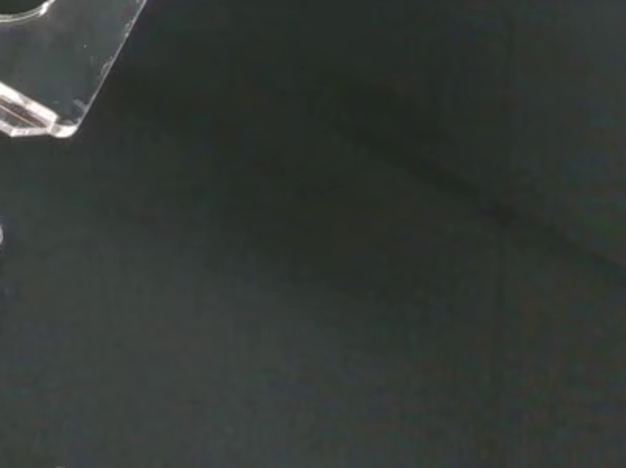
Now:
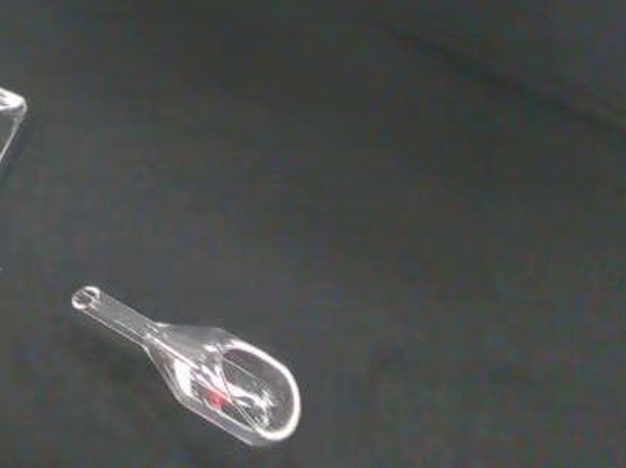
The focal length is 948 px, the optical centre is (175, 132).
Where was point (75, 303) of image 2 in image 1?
out of view
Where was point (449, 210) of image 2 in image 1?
[457, 368]
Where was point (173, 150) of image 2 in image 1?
[163, 290]
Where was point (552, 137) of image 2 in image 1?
[563, 283]
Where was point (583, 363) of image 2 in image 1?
out of view
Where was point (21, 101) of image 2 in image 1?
out of view
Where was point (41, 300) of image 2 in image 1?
out of view
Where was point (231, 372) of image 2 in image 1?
out of view
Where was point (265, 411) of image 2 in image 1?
out of view
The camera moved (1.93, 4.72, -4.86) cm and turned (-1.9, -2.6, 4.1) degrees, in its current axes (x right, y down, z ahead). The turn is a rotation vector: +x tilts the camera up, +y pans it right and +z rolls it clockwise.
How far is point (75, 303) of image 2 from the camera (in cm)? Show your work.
Match in image 1: out of view, so can't triangulate
Depth ≈ 40.7 cm
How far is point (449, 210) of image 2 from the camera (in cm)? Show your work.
Match in image 1: (457, 368)
Lens distortion: small
Corrected for the turn = (457, 368) rotated by (1.9, 2.6, -4.1) degrees = (517, 316)
Disparity in y = 316 - 210 = 106 px
Pixels from centre = 316 - 132 = 184 px
Depth = (focal length × move down - pixels from centre × move ahead) / disparity = (948 × 4.72 - 184 × (-4.86)) / 106 = (4474.56 - (-894.24)) / 106 = 5368.8 / 106 = 50.6 cm
